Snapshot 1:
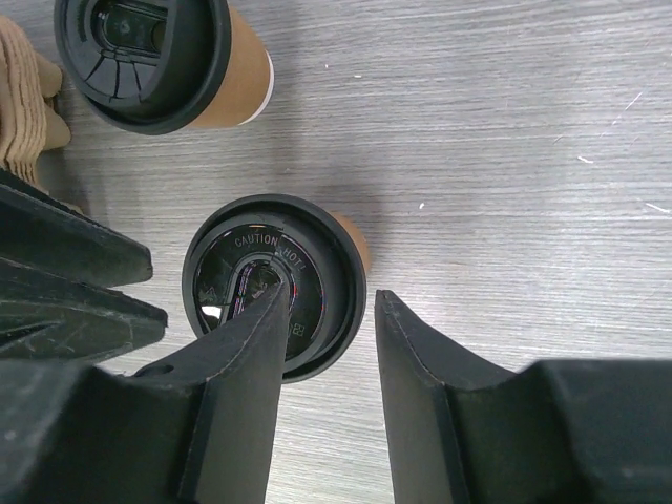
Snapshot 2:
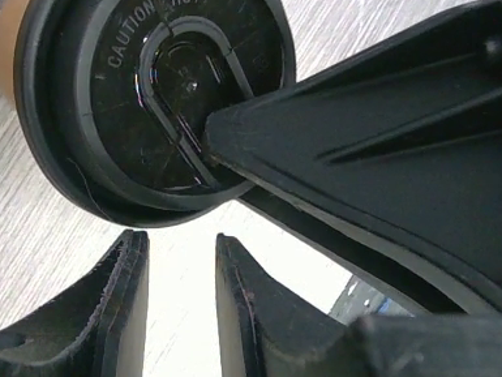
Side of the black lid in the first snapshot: left.
